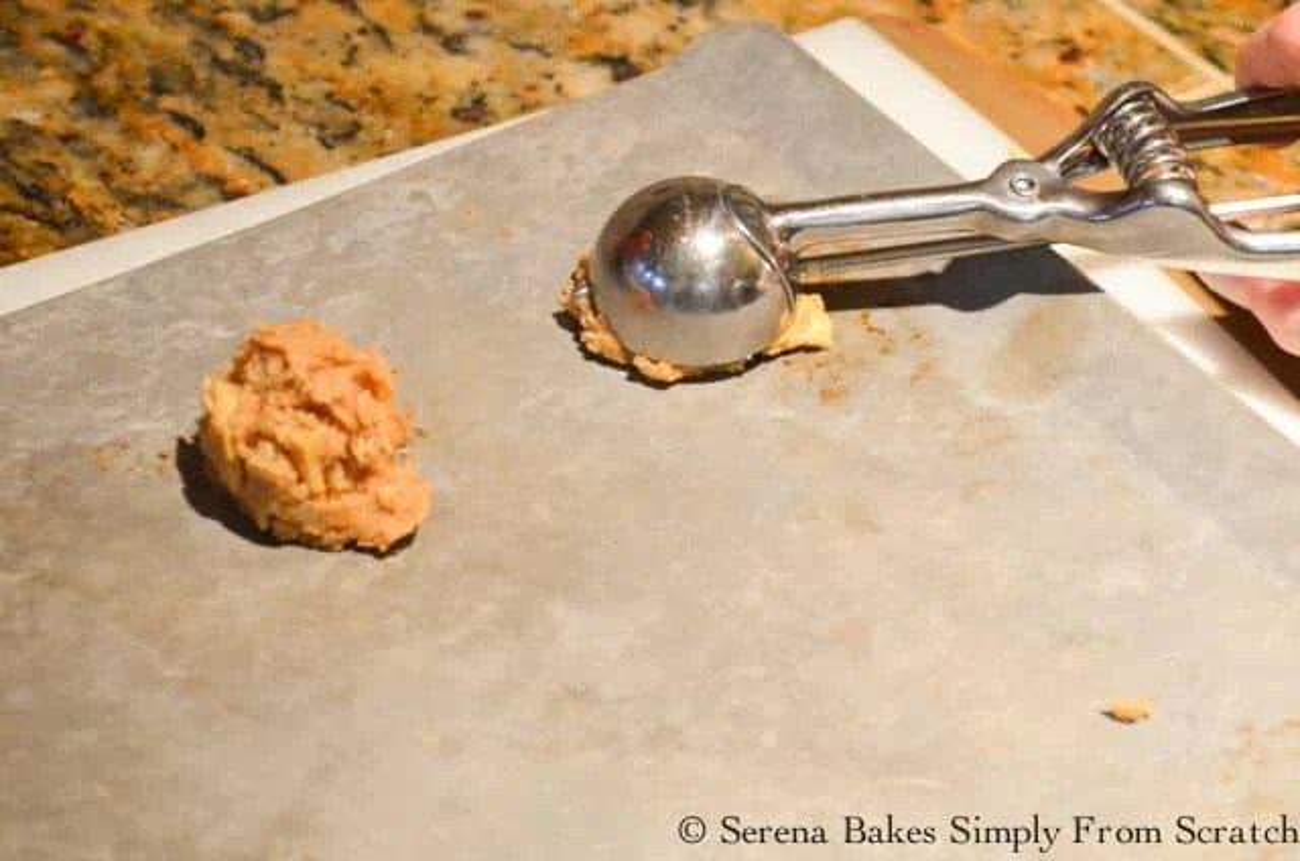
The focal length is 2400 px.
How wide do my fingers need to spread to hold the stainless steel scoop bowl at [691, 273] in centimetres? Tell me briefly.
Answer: 4.2 cm, roughly.
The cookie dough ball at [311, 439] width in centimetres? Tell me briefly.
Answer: Probably around 4.8 cm.
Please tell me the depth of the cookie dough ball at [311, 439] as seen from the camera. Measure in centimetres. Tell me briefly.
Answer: 46.0 cm from the camera.
